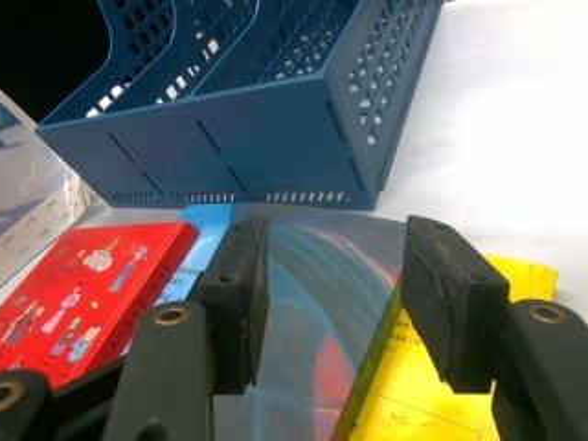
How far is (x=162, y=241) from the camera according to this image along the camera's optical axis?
0.779 ft

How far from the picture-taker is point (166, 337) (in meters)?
0.06

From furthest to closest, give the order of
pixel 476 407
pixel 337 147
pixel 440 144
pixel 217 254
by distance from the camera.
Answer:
pixel 440 144 → pixel 337 147 → pixel 476 407 → pixel 217 254

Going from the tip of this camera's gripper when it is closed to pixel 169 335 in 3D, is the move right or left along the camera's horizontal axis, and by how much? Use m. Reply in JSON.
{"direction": "left", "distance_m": 0.030}

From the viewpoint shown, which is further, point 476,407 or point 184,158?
point 184,158

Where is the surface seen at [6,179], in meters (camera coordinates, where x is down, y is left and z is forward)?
(-0.035, 0.244, 0.340)

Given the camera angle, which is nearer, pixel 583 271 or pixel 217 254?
pixel 217 254

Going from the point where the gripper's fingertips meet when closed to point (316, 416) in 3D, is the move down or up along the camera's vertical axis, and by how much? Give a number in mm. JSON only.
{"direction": "down", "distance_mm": 60}

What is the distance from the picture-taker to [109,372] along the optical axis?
0.215 feet

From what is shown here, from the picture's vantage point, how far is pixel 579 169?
20.0cm

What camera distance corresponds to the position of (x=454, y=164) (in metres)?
0.23

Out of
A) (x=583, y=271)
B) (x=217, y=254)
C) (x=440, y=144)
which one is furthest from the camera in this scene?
(x=440, y=144)

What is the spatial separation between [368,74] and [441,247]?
6.59 inches

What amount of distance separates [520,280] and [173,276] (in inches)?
6.79

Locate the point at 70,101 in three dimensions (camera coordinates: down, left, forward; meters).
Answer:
(-0.098, 0.184, 0.331)

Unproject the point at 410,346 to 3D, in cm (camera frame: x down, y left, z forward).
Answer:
(4.9, -4.6, 15.5)

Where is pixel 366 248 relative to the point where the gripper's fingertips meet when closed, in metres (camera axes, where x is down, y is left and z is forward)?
(0.006, -0.021, 0.061)

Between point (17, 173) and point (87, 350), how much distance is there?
0.22 m

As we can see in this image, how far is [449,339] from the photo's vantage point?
2.91 inches

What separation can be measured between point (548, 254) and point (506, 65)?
0.544ft

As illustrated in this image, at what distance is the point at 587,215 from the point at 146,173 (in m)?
0.27

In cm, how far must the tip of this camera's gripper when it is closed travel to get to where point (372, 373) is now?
6.6

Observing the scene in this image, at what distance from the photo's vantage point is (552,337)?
0.196ft

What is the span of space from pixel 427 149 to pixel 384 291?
130 millimetres

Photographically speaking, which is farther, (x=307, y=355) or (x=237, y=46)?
(x=237, y=46)

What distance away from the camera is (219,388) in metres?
0.07

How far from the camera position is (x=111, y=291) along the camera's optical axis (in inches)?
9.03
